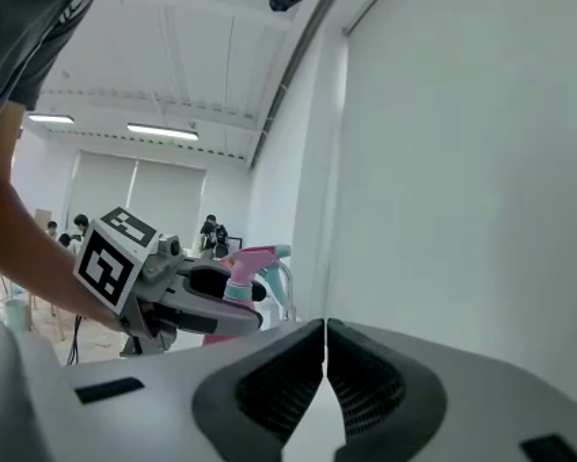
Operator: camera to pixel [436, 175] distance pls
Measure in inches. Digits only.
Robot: 16.4
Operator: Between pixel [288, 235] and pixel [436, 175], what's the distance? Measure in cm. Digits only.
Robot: 69.2
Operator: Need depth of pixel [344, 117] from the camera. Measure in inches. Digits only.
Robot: 37.2
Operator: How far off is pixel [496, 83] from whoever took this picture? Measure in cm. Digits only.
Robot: 23.9
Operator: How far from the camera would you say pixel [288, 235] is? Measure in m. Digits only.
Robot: 0.982
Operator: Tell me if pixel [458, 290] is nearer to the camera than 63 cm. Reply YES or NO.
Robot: YES
